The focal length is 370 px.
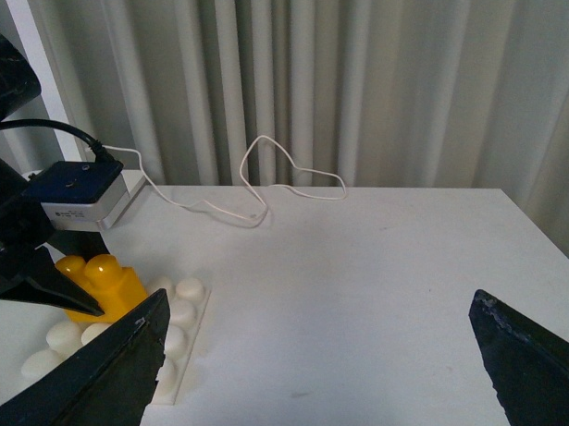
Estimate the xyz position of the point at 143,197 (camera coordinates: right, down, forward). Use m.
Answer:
(-0.218, -0.024, 0.568)

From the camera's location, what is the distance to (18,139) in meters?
0.612

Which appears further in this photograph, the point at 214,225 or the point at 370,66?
the point at 370,66

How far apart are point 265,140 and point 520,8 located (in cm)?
39.8

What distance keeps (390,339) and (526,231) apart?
0.930ft

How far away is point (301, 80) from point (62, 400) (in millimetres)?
527

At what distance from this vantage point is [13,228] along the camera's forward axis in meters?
0.229

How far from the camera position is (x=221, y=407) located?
277 mm

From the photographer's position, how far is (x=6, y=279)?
8.47 inches

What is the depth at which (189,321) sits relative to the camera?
12.94 inches

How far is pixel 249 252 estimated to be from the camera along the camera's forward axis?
44.5cm

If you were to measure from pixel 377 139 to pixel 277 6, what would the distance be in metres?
0.254

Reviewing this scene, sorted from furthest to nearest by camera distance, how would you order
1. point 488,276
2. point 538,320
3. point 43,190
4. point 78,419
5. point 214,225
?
point 214,225
point 488,276
point 538,320
point 43,190
point 78,419

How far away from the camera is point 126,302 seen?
0.986 feet

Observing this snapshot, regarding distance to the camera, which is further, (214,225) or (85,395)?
(214,225)

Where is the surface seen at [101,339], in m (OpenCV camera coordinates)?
(-0.039, 0.027, 0.077)

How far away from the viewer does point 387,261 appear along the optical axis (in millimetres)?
427

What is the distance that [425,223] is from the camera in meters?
0.500

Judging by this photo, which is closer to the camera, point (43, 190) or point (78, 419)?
point (78, 419)

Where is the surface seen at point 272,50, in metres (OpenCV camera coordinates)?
(-0.017, -0.231, 0.522)

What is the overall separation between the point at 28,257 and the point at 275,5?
0.435m

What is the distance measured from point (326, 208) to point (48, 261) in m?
0.367

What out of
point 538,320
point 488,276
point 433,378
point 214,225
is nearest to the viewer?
point 433,378
